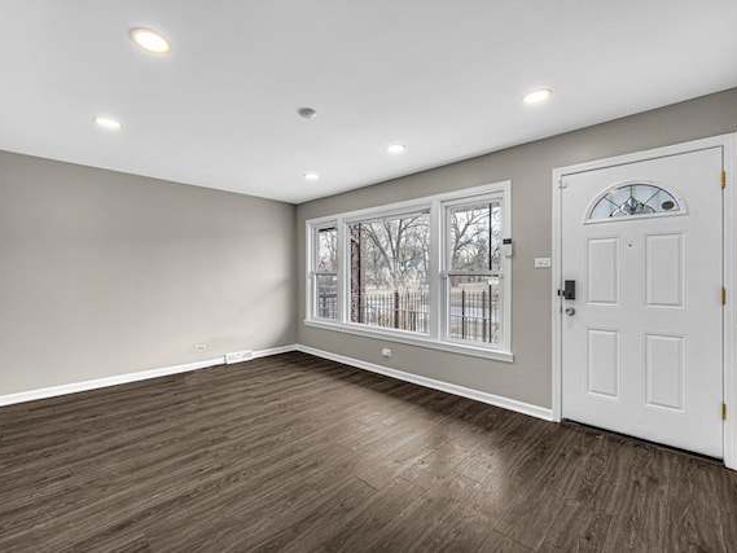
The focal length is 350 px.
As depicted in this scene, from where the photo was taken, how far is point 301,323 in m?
5.82

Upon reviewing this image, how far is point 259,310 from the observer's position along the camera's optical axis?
211 inches

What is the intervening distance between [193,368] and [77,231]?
7.00 feet

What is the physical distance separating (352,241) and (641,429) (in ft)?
12.4

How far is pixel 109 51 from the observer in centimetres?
185

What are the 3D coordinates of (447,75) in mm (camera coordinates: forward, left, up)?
(2176, -485, 1242)

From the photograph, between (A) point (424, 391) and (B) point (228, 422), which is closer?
(B) point (228, 422)

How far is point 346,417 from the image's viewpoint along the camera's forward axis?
3.15 meters

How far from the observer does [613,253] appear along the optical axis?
2824 millimetres

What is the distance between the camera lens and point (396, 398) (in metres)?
3.66

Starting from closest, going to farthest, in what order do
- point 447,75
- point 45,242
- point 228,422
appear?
point 447,75
point 228,422
point 45,242

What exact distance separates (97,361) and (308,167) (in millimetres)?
3273

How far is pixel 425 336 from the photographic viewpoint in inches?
164

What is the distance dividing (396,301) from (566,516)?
2994 mm

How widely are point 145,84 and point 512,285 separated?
3317 millimetres

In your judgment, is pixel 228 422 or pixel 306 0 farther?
pixel 228 422

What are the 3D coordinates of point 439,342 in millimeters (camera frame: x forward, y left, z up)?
(3946, -793, -744)

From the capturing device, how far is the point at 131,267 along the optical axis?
13.6 feet

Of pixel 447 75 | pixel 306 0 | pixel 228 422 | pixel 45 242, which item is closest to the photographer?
pixel 306 0

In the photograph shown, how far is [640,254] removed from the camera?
2.71m

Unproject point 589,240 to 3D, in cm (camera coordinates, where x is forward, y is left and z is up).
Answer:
(293, -182, 30)

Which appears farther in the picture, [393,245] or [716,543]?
[393,245]

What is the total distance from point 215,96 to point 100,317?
307 cm
